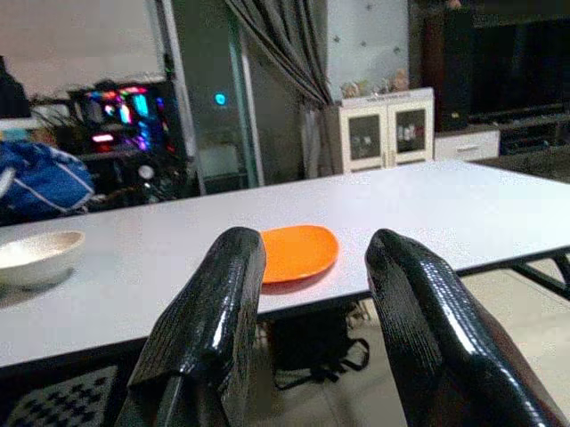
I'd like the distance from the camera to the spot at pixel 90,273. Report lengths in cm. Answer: About 61.0 centimeters
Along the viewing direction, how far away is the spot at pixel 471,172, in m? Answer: About 0.965 meters
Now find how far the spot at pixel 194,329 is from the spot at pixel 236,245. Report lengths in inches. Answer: About 0.9 inches
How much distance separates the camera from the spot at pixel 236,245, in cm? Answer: About 8.2 centimeters
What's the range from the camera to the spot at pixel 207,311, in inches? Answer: About 2.5 inches
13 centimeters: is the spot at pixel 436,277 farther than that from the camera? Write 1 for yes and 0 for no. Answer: 0
